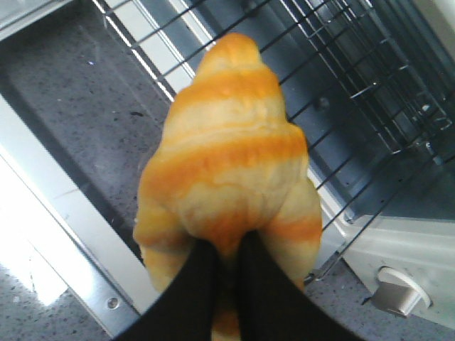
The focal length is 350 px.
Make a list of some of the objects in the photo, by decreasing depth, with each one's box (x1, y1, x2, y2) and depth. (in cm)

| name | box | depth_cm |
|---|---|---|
| white toaster oven | [0, 0, 455, 335] | 30.1 |
| metal wire rack | [93, 0, 455, 278] | 30.0 |

